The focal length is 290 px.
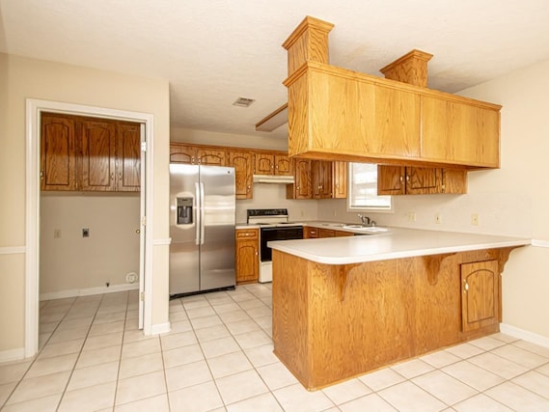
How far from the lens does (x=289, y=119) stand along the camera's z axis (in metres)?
2.10

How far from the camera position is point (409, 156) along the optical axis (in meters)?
2.28

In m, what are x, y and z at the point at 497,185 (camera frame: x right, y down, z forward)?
(2.18, -0.20, 2.78)

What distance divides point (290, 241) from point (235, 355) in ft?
3.39

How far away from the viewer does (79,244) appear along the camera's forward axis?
4083 mm

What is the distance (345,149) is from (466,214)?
1890mm

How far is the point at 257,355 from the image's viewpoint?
2.40 meters

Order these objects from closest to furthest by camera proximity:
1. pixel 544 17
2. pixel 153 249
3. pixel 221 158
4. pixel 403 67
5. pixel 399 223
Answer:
pixel 544 17 < pixel 403 67 < pixel 153 249 < pixel 399 223 < pixel 221 158

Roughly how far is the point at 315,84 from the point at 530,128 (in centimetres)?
211

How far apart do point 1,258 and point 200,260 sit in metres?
2.05

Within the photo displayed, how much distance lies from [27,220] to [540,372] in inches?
163

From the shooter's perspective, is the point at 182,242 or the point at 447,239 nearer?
the point at 447,239

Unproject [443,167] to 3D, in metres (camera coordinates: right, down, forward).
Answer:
(1.67, -0.38, 2.83)

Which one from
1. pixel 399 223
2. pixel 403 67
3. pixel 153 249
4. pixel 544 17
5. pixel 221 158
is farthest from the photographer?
pixel 221 158

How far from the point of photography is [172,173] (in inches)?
153

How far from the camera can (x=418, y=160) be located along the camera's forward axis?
92.0 inches

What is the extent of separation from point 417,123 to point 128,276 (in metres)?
4.19

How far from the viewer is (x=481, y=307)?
262 cm

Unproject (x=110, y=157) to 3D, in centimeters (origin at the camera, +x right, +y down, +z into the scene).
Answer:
(-212, -62, 385)

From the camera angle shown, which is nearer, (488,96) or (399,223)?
(488,96)

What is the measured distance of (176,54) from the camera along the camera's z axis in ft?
7.90

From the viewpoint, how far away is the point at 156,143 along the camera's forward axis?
9.39 feet
